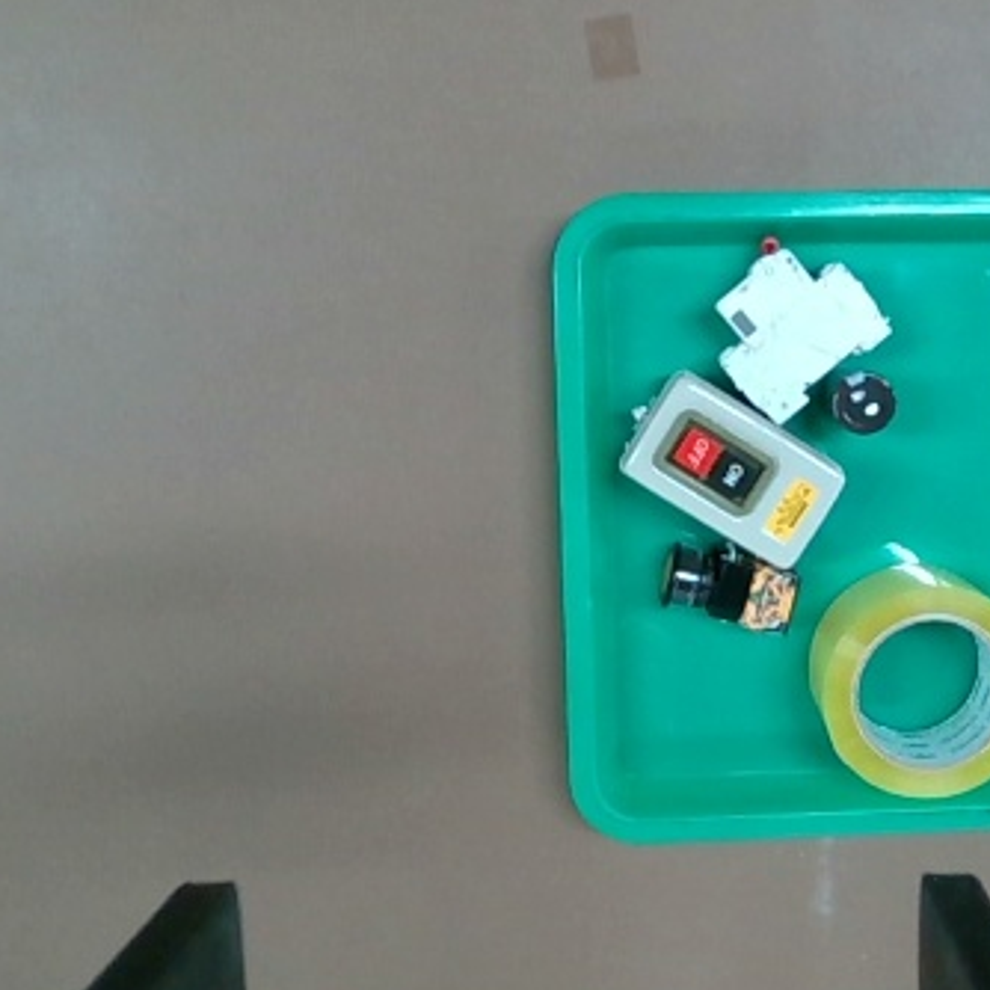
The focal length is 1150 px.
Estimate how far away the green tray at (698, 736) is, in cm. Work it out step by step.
True size ≈ 32.8 cm
Edge pixels: (819, 194), (819, 834)
Size in the image = 834 − 194 = 640 px
Distance from the camera = focal length × true size / size in the image = 1150 × 32.8 / 640 = 58.9 cm
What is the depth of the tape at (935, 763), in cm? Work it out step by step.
True size ≈ 11.7 cm
Edge pixels: (883, 570), (968, 788)
Size in the image = √((968 − 883)² + (788 − 570)²) = 234 px
Distance from the camera = focal length × true size / size in the image = 1150 × 11.7 / 234 = 57.5 cm
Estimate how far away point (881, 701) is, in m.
0.62
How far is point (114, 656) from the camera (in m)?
0.60
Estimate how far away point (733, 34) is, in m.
0.57
